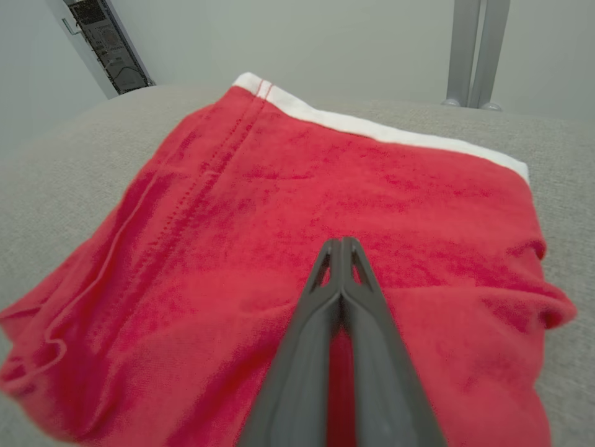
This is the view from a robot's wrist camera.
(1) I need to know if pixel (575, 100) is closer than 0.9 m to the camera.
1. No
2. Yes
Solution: 2
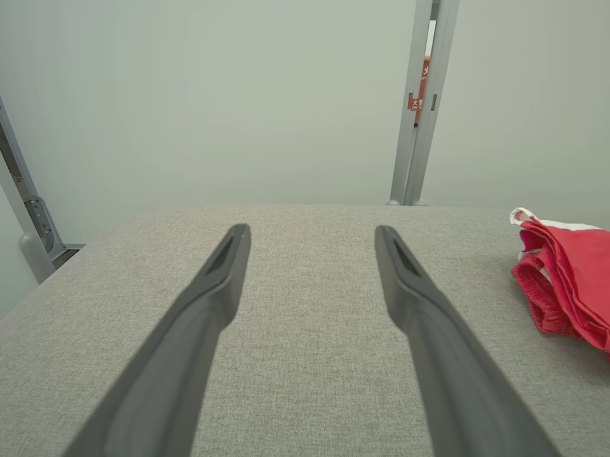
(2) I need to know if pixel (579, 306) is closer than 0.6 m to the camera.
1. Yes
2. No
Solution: 1
